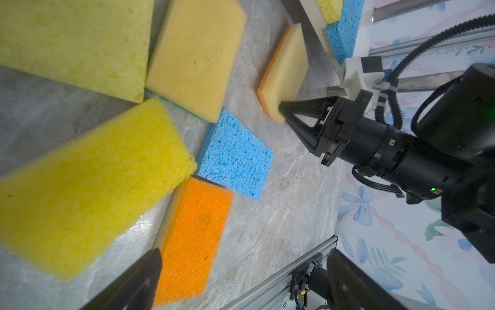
Do we move right or left to line up with the yellow sponge seen at 191,63? Use a full sentence.
=> The yellow sponge seen at 191,63 is positioned to the gripper's left.
Do we move right or left to line up with the orange sponge seen at 195,221? Use a full sentence.
=> The orange sponge seen at 195,221 is positioned to the gripper's left.
Give me the depth of the yellow sponge seen at 191,63. (Unit: cm) Roughly is fine. Use a full sentence.
=> The depth at the yellow sponge seen at 191,63 is 15 cm.
In the wrist-mounted camera's picture, how far above or below the tool's aim does the yellow sponge seen at 191,63 appear? (Unit: cm) Roughly is fine. Use a full sentence.
=> In gripper coordinates, the vertical delta from the gripper's pointing axis to the yellow sponge seen at 191,63 is 9 cm up.
How much reach is still needed along the approach axis to get level with the orange sponge seen at 195,221? (Unit: cm) Roughly is fine. Use a full sentence.
=> Counting only the direction the gripper points, the orange sponge seen at 195,221 is ahead of the jaw tips by 7 cm.
